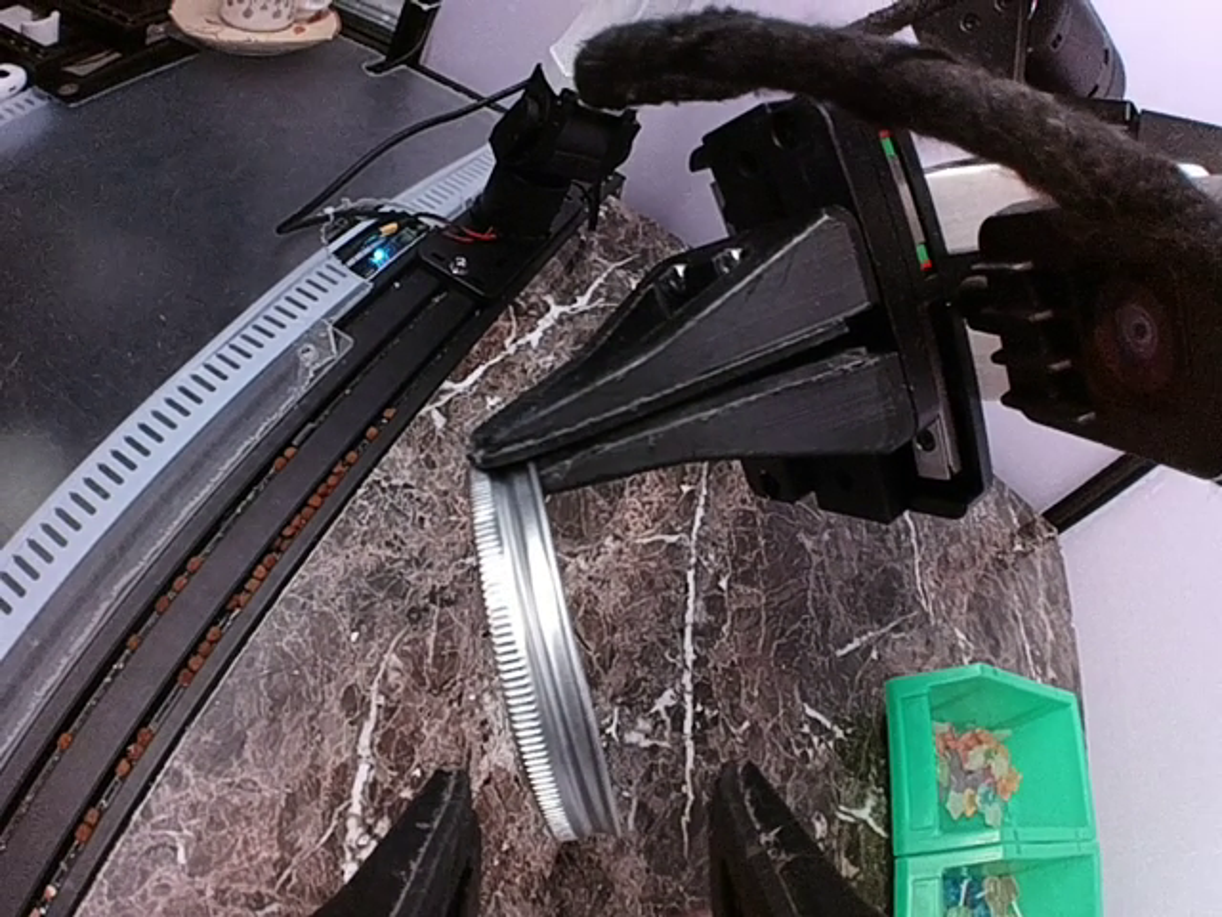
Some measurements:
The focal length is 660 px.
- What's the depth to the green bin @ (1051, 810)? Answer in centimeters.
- ~36.0 cm
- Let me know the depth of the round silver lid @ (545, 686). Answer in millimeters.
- ~91 mm
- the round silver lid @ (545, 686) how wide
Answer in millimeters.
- ~12 mm
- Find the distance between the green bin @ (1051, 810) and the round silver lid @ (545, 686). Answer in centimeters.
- ~49.9 cm
